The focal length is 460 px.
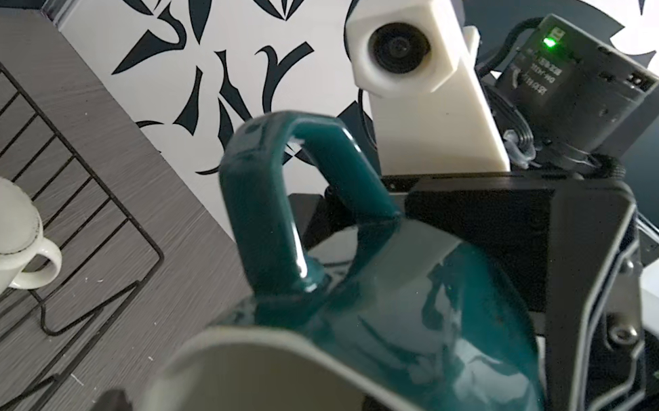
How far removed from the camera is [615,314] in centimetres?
16.1

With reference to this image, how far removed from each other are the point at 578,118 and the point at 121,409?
22.0 centimetres

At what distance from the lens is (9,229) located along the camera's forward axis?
30.4cm

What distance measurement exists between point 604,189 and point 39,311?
457mm

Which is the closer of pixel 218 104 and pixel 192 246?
pixel 192 246

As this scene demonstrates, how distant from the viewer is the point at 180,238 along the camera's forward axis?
2.217 ft

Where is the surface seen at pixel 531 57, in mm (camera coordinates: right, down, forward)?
(89, -65, 227)

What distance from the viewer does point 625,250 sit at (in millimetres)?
153

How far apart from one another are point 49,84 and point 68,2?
201mm

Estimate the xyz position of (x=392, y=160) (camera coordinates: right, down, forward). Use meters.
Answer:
(0.024, -0.019, 0.200)

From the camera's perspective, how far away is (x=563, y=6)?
0.659 metres

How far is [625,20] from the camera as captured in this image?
65.8cm

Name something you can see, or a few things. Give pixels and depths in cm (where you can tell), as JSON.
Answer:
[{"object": "glossy teal ceramic mug", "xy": [421, 317], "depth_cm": 9.7}, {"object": "black wire rack", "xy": [47, 133]}]

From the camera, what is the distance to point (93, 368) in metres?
0.429

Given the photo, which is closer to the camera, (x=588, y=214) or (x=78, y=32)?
(x=588, y=214)

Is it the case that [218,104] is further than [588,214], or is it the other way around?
[218,104]

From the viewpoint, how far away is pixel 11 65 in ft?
1.840

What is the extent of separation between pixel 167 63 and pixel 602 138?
27.01 inches
